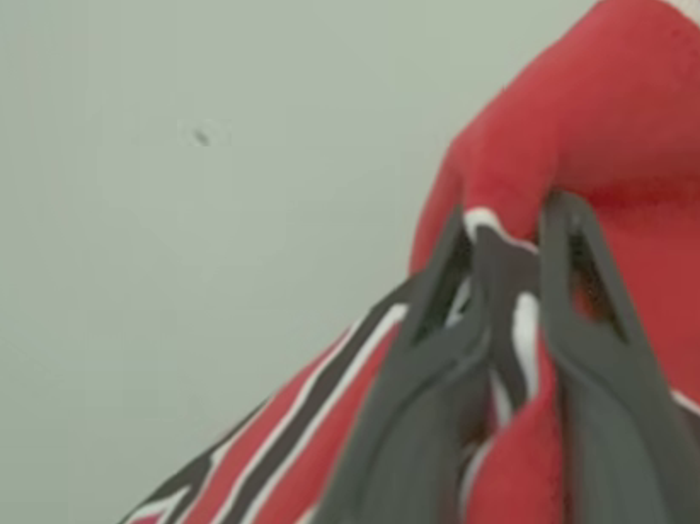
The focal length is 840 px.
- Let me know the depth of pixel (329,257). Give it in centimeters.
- 44.2 cm
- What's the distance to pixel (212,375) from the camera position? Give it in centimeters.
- 43.8 cm
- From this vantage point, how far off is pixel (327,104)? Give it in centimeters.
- 42.2 cm
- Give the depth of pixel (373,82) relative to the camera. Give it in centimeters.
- 42.7 cm
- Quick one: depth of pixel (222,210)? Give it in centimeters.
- 42.0 cm
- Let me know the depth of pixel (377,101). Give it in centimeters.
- 42.9 cm
